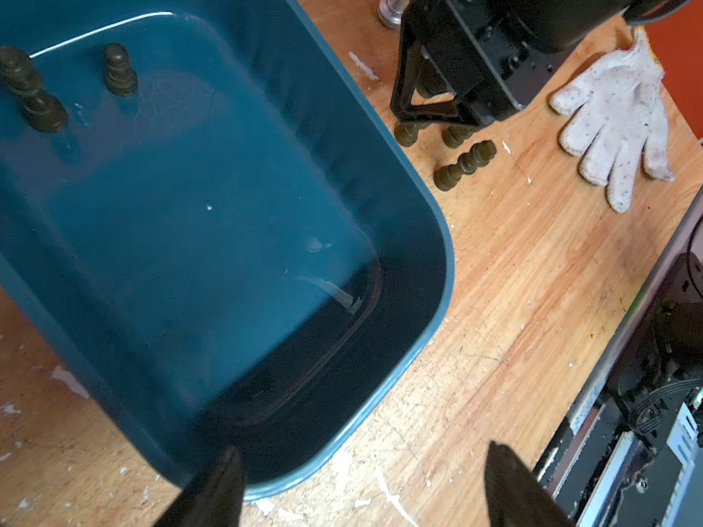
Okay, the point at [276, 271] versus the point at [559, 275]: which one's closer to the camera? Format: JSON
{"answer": "point at [276, 271]"}
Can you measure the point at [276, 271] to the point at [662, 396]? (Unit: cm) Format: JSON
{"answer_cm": 34.5}
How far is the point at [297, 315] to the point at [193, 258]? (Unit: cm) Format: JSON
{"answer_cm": 6.5}
